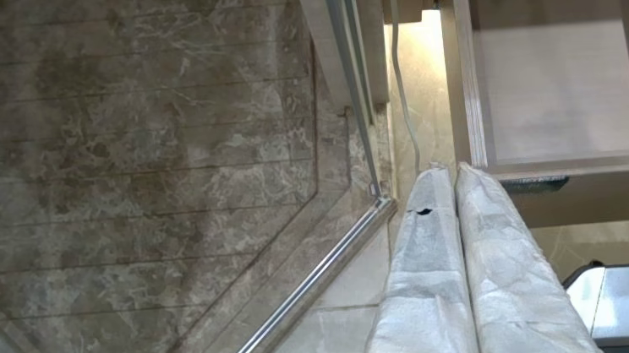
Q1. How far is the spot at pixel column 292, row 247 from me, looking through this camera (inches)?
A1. 35.4 inches

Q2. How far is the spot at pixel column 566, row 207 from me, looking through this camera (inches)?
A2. 22.2 inches

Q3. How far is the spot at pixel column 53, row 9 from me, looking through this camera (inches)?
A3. 43.5 inches

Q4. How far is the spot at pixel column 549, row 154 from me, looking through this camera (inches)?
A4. 25.9 inches

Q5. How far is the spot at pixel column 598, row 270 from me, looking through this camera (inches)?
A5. 24.4 inches

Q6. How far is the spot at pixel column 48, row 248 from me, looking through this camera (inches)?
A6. 37.5 inches

